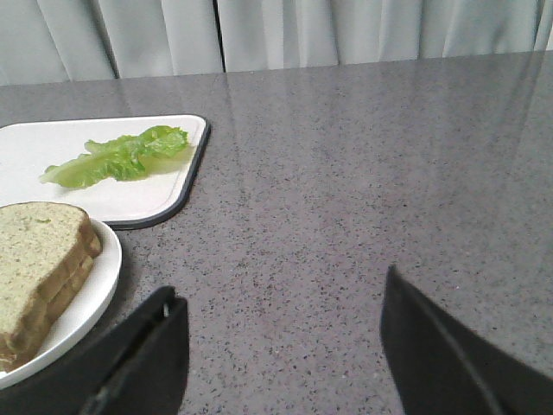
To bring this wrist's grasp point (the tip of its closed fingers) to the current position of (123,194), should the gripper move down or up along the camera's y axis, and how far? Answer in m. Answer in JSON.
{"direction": "up", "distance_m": 0.036}

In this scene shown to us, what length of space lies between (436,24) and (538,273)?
507mm

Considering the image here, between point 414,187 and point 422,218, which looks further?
point 414,187

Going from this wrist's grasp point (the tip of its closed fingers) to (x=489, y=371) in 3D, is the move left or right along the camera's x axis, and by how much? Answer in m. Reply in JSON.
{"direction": "right", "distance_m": 0.032}

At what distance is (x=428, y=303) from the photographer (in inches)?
3.76

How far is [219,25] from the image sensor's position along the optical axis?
28.14 inches

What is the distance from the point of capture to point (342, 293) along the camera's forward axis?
12.89 inches

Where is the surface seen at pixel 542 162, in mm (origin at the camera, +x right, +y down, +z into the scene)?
(281, -36, 450)

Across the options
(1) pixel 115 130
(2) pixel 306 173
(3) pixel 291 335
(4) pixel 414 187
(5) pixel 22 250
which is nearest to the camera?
(3) pixel 291 335

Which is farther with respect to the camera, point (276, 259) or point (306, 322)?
point (276, 259)

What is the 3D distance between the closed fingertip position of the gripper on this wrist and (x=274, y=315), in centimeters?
20.7

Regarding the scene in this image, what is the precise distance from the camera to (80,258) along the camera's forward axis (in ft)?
1.117

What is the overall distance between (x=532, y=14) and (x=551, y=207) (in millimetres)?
454

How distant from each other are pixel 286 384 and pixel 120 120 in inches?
18.05

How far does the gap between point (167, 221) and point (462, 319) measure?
271mm

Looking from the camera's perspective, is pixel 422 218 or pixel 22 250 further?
pixel 422 218

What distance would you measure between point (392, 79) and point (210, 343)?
0.519 m

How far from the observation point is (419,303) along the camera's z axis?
95 mm

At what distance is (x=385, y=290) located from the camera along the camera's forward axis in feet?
0.367

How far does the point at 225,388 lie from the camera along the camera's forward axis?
0.272m

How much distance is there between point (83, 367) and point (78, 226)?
304 millimetres

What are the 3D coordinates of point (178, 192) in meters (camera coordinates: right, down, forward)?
(-0.100, -0.005, 0.444)

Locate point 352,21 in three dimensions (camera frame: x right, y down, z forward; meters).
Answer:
(0.129, -0.290, 0.705)

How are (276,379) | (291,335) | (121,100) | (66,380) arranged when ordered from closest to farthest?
(66,380) → (276,379) → (291,335) → (121,100)

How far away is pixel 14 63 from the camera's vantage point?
75.2cm

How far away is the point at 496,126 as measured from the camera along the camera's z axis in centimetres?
52.1

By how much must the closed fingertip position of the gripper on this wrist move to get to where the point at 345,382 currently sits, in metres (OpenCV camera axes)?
(0.042, 0.085, 0.153)
